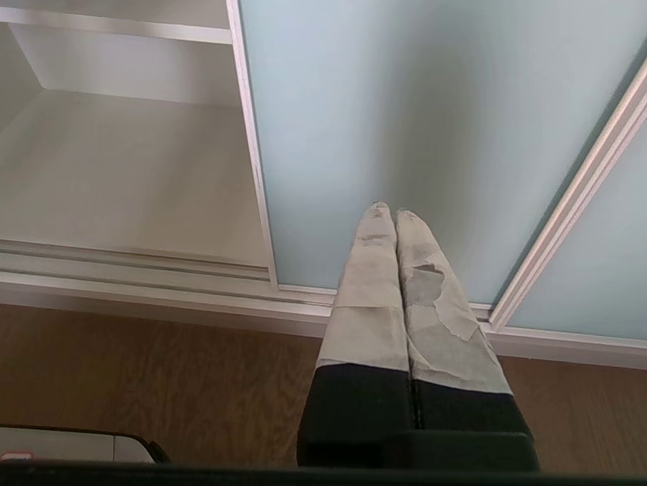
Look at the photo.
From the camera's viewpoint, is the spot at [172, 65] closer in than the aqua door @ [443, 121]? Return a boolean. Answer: false
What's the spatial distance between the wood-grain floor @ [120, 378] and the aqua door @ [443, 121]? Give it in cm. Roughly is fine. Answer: That's roughly 66 cm.
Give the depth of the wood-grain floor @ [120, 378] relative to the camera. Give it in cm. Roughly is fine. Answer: Roughly 76 cm.
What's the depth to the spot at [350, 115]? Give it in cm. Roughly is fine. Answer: Its depth is about 47 cm.
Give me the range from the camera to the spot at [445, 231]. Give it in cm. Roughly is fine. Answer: The spot at [445, 231] sits about 60 cm away.
